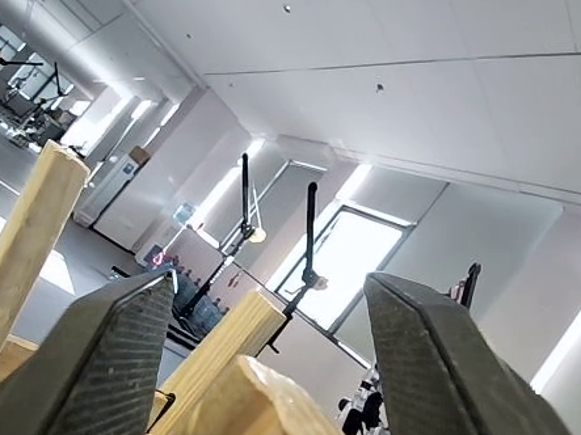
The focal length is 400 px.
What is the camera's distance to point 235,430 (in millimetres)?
64

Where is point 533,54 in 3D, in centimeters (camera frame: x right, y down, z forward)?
(119.4, -79.8, 207.9)

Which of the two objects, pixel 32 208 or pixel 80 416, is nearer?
pixel 80 416

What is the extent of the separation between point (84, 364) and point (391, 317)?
0.193 ft

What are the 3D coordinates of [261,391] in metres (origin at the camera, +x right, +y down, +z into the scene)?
(-0.005, 0.030, 0.066)

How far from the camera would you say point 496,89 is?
2390mm

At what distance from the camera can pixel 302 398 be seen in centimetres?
6.8

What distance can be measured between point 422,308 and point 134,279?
0.197 ft

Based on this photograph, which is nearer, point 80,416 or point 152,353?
point 80,416

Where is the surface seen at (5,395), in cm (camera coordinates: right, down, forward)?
(-3.9, 2.4, 5.2)

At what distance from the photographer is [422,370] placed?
68 mm

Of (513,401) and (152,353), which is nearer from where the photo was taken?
(513,401)

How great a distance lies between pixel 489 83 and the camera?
239.6cm

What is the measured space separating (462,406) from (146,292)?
6.1 cm

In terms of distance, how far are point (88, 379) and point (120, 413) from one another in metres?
0.015

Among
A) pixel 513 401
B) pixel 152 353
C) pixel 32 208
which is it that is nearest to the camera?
pixel 513 401

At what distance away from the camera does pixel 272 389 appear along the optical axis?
0.067 meters

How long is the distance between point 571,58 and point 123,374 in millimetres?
2433

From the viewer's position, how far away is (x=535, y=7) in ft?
6.228

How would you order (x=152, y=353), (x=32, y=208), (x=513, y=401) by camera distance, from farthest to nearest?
(x=32, y=208) > (x=152, y=353) > (x=513, y=401)

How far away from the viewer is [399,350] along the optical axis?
79mm

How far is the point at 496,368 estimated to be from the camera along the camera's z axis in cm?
6.0
